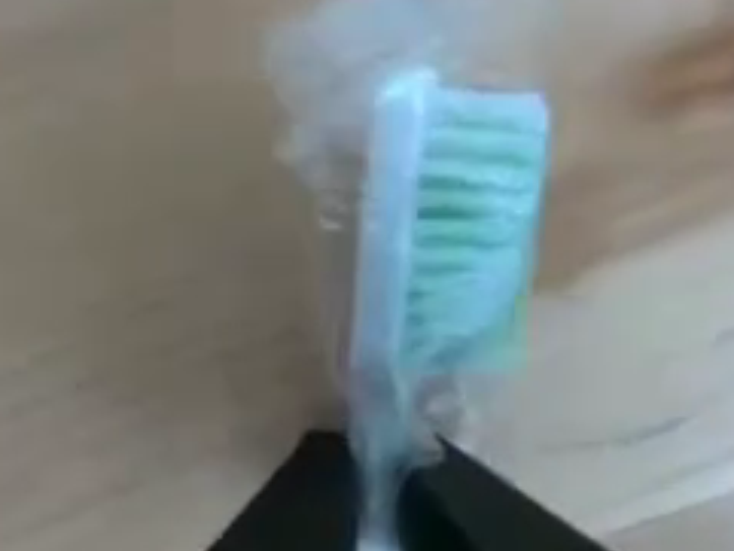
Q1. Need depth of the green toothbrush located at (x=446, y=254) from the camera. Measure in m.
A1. around 0.100 meters

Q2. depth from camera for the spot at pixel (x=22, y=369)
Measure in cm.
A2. around 9.5 centimeters

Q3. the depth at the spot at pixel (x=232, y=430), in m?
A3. around 0.104 meters

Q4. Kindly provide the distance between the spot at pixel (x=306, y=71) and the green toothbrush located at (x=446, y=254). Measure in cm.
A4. around 2.3 centimeters

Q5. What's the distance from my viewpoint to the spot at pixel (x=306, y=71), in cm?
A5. around 9.2 centimeters

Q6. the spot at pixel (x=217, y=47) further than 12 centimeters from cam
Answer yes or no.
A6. no

